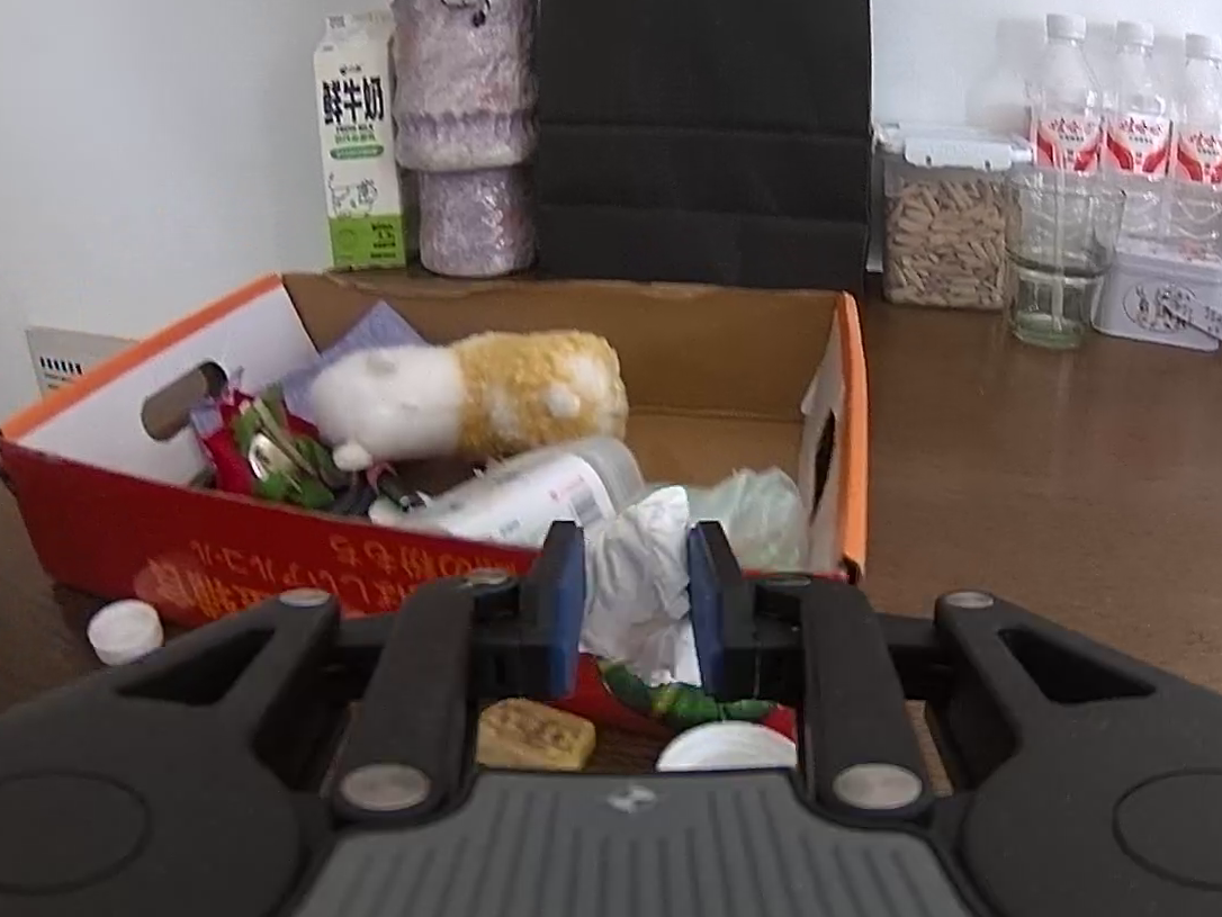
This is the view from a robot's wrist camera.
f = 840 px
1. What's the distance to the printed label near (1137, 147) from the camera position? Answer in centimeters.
56.3 centimeters.
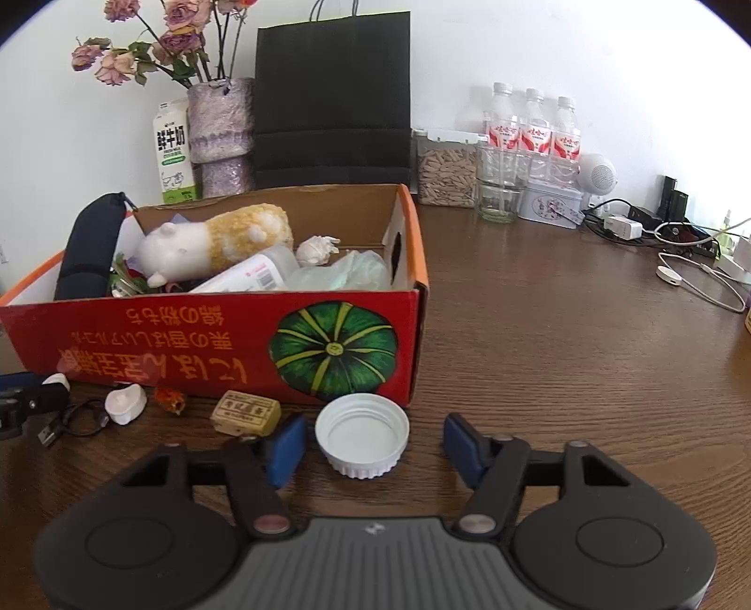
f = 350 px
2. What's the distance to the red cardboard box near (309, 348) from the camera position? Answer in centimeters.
15.7 centimeters.
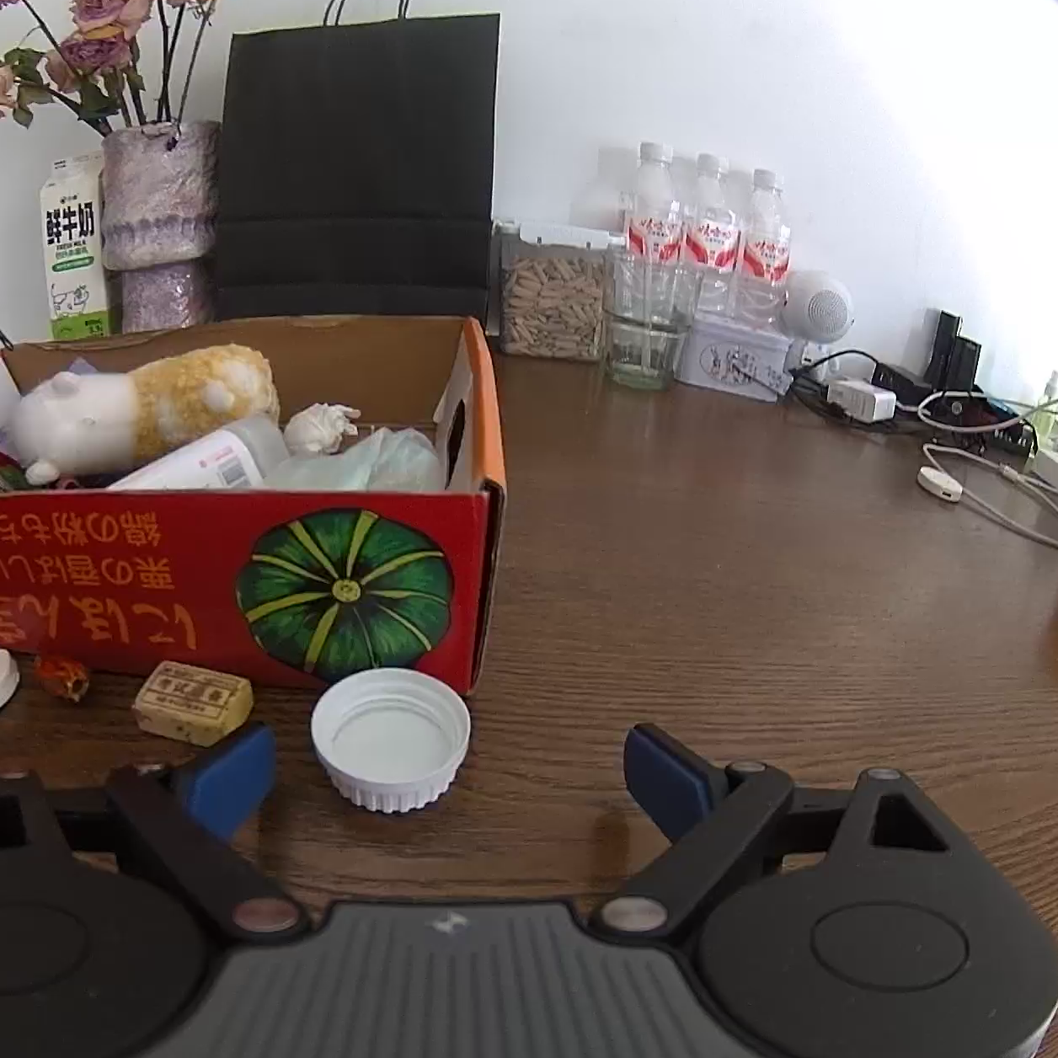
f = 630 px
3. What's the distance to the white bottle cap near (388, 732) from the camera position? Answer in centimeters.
16.4 centimeters.
